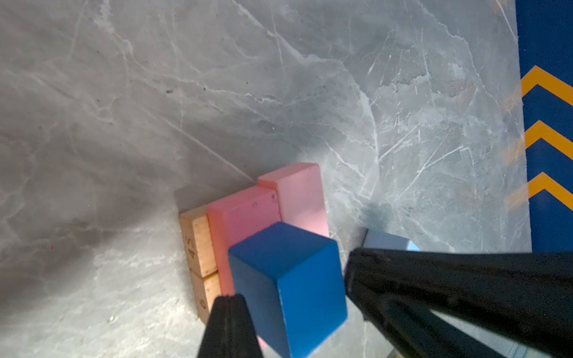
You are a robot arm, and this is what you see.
- From the camera, how far is the chevron-striped skirting at x=551, y=73 (mm)? Reply in plain English.
- From where the picture was taken, the chevron-striped skirting at x=551, y=73 is about 526 millimeters away.
- Calculate the distance from the spot at x=564, y=353 to the chevron-striped skirting at x=551, y=73. Measure in mm. Reply in plain English.
- From the spot at x=564, y=353 to the chevron-striped skirting at x=551, y=73 it is 590 millimeters.
- checking depth order, the dark-blue cube at x=288, y=286 or the spot at x=307, y=149 nearer the camera? Reply in plain English.
- Between the dark-blue cube at x=288, y=286 and the spot at x=307, y=149, the one more in the foreground is the dark-blue cube at x=288, y=286.
- Find the depth of the spot at x=564, y=353. Measure in mm. Reply in plain English.
- The picture puts the spot at x=564, y=353 at a depth of 85 millimeters.
- Work out how far the spot at x=442, y=62 is from the dark-blue cube at x=288, y=286. Measure in mm. Reply in plain English.
- The distance from the spot at x=442, y=62 to the dark-blue cube at x=288, y=286 is 289 millimeters.
- Checking: how far is the spot at x=221, y=65 from the spot at x=509, y=283 (mm)? Reply in plain English.
- Measured in 3D, the distance from the spot at x=221, y=65 to the spot at x=509, y=283 is 128 millimeters.
- Check whether the distance from the camera to the spot at x=509, y=283 exceeds 40 millimeters.
- yep
- Let me know the depth of the spot at x=221, y=65. Measure in mm. Reply in plain English.
- The distance between the lens and the spot at x=221, y=65 is 138 millimeters.
